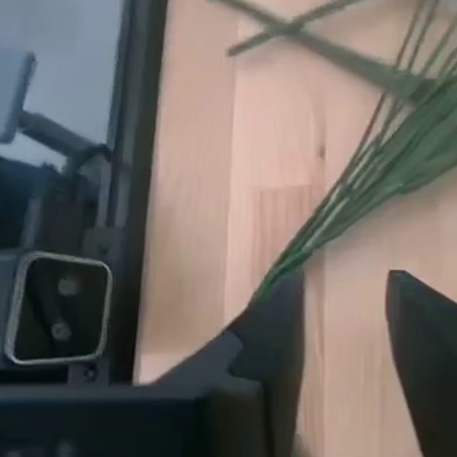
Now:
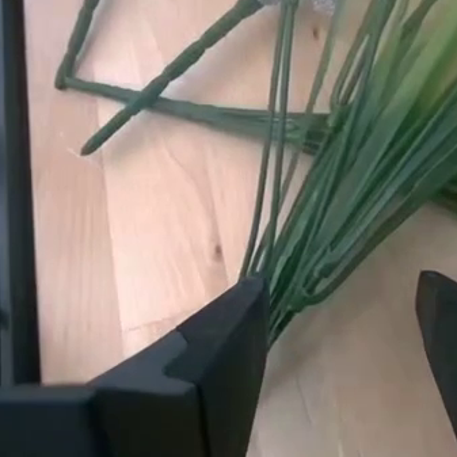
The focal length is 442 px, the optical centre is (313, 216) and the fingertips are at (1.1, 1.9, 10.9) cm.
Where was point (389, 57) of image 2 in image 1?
out of view
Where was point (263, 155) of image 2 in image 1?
[381, 96]
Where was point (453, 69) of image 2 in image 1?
out of view
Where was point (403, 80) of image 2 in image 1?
out of view
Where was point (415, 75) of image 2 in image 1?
out of view
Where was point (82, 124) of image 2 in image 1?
[223, 29]
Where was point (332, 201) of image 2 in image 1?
[426, 136]
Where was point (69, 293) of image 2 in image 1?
[187, 153]
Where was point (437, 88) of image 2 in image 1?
out of view
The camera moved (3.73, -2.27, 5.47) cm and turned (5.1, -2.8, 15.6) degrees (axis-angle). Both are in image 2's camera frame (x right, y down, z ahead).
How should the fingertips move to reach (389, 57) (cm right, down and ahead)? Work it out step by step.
Same point in image 1: out of view, so can't triangulate
Depth ≈ 11.2 cm
Right of the camera = (x − centre x) × depth ÷ focal length = (389 − 313) × 11.2 ÷ 442 = 1.9 cm
Down from the camera = (y − centre y) × depth ÷ focal length = (57 − 216) × 11.2 ÷ 442 = -4.0 cm
From the fingertips = (right, down, depth) − fingertips = (1.9, -4.0, 11.2) − (1.1, 1.9, 10.9) = (0.8, -5.9, 0.3) cm
Is that point where the fingertips would close? no
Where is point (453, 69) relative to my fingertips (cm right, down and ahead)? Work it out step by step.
Same point in image 1: out of view, so can't triangulate
Depth ≈ 10.1 cm
Right of the camera = (x − centre x) × depth ÷ focal length = (453 − 313) × 10.1 ÷ 442 = 3.2 cm
Down from the camera = (y − centre y) × depth ÷ focal length = (69 − 216) × 10.1 ÷ 442 = -3.4 cm
From the fingertips = (right, down, depth) − fingertips = (3.2, -3.4, 10.1) − (1.1, 1.9, 10.9) = (2.1, -5.3, -0.8) cm
Is that point where the fingertips would close? no
